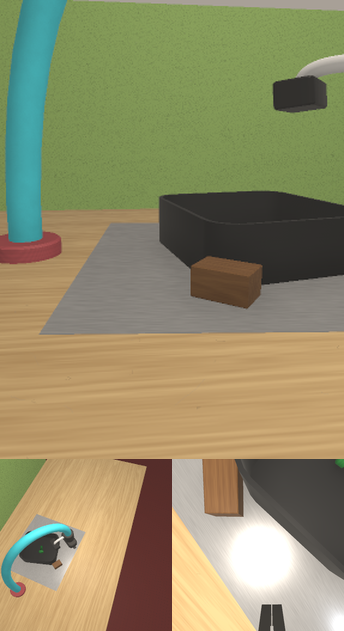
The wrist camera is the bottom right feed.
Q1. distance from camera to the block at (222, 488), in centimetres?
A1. Approximately 13.6 centimetres.

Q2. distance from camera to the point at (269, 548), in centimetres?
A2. Approximately 17.1 centimetres.

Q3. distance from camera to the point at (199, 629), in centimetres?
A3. Approximately 19.2 centimetres.

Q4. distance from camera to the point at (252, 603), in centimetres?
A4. Approximately 18.1 centimetres.

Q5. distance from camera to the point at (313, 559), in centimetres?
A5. Approximately 16.7 centimetres.

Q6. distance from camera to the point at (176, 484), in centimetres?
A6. Approximately 17.1 centimetres.

